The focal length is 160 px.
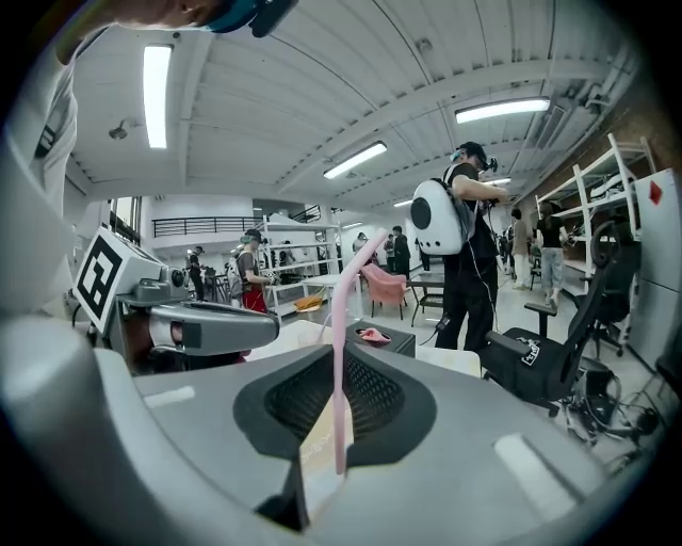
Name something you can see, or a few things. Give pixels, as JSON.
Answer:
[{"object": "pink straw", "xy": [339, 298]}]

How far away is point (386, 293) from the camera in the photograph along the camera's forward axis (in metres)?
2.45

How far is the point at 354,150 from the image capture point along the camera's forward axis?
251.8cm

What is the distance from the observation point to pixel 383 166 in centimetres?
317.1

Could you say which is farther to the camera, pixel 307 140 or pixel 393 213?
pixel 393 213

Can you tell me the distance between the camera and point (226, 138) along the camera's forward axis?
1.59m

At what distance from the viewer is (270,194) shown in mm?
3487

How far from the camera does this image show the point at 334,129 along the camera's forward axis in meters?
1.92

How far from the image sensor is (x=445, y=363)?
365mm

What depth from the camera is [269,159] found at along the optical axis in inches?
94.21

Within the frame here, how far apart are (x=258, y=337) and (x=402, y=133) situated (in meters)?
3.16

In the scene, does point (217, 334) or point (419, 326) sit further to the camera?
point (419, 326)

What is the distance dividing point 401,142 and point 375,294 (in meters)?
2.68

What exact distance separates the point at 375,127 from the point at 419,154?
5.107 ft

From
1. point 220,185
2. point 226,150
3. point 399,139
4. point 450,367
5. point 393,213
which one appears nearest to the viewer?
point 450,367

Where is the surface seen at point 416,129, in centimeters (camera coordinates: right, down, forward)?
(119.4, -219.9, 194.5)

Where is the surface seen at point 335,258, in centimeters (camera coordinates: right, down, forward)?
(-13.7, -27.4, 421.4)

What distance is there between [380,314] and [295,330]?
2101mm
